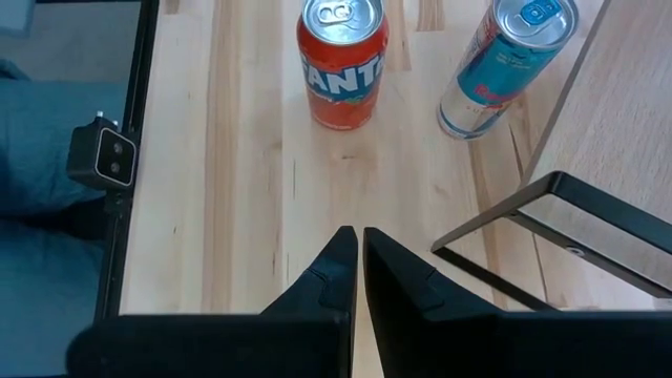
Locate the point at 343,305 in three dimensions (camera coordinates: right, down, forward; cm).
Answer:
(0.2, 2.1, 6.1)

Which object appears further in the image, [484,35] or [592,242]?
[484,35]

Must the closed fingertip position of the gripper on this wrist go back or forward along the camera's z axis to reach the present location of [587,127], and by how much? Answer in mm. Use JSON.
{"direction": "forward", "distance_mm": 63}

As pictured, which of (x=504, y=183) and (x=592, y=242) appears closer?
(x=592, y=242)

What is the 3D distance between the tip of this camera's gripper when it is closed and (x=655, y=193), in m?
0.15

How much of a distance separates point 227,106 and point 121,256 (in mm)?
171

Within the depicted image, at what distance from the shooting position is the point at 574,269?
11.50 inches

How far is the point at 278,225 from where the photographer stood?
0.31 meters

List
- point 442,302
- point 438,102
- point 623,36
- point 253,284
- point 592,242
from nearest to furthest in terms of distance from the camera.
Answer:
1. point 442,302
2. point 592,242
3. point 623,36
4. point 253,284
5. point 438,102

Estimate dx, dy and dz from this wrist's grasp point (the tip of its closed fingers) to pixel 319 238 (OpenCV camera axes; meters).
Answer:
(-0.023, 0.029, 0.196)

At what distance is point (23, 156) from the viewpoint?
1.303ft

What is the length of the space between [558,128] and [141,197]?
333mm

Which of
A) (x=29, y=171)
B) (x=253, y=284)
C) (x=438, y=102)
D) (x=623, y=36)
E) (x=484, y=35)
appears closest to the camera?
(x=623, y=36)

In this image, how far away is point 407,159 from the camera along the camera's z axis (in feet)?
1.06

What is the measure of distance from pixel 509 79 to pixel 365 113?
12.0cm

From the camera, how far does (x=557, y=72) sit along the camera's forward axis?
34.7 centimetres

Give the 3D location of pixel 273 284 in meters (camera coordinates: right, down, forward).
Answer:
(-0.052, 0.085, 0.295)

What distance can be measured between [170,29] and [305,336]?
1.400 ft

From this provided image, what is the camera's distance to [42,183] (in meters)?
0.39

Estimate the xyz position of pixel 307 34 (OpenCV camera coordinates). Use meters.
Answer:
(-0.018, -0.101, 0.226)

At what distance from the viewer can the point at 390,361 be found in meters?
0.08

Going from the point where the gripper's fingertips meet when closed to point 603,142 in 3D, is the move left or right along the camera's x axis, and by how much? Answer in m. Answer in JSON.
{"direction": "right", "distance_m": 0.125}

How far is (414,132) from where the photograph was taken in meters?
0.33

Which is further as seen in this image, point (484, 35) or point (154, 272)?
point (154, 272)

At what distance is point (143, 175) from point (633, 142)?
36.9cm

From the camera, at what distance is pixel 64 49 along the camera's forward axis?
141.6 centimetres

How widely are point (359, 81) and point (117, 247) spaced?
25.9 cm
